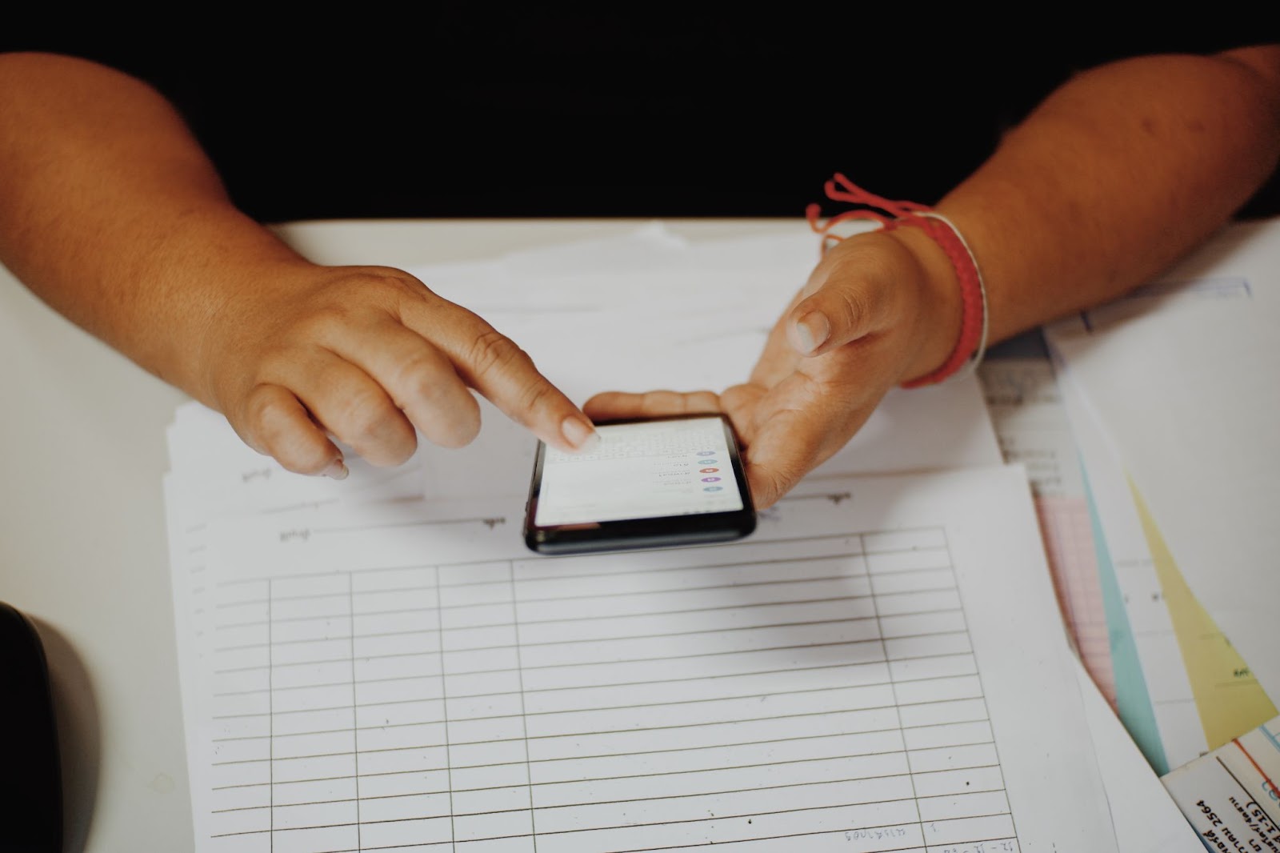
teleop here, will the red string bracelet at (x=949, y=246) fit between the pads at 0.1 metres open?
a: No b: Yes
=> b
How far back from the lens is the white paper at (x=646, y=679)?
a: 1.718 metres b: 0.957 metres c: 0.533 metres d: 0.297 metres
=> d
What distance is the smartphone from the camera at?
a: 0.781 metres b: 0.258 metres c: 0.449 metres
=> b
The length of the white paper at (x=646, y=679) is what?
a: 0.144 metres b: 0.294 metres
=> b
